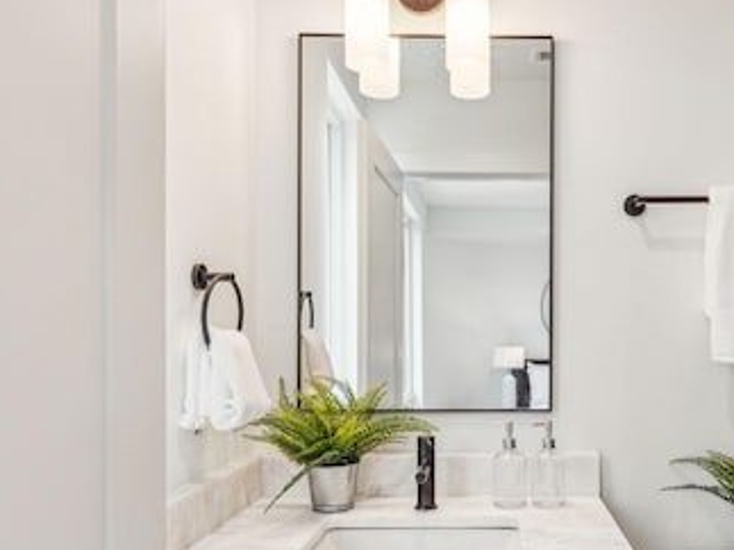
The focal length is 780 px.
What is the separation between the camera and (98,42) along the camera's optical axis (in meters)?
0.75

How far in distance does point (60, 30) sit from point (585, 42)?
1393 millimetres

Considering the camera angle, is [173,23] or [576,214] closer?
[173,23]

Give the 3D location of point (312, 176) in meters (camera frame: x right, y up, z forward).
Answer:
(-0.12, 0.23, 1.90)

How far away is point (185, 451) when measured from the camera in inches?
59.3

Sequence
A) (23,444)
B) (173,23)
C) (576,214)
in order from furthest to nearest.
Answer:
(576,214) > (173,23) > (23,444)

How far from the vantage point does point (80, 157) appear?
2.33 feet

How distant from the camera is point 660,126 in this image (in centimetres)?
176

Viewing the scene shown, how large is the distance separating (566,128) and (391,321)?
0.61m

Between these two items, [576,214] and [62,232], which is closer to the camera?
[62,232]

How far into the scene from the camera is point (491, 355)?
1.80 metres

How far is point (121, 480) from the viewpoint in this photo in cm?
74

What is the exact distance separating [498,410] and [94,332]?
1.23 meters

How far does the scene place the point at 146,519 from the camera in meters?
0.80

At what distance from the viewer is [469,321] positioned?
71.3 inches

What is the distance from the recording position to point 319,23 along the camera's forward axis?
1914 millimetres

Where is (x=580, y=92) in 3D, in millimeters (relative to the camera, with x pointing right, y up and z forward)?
(504, 429, 1799)

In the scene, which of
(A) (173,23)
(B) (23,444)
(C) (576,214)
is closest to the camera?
(B) (23,444)

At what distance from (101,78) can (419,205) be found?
115 cm

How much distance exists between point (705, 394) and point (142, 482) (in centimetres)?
136

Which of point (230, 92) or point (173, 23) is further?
point (230, 92)

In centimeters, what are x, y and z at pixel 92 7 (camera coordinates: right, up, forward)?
(-23, 23, 74)

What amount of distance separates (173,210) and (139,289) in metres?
0.73
